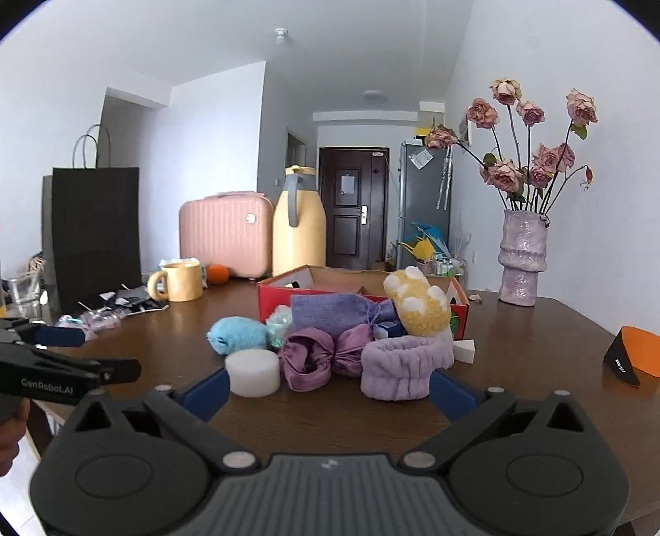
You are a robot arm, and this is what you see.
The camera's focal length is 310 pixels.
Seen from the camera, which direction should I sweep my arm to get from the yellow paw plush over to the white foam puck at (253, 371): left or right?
Left.
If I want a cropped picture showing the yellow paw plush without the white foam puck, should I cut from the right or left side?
Left.
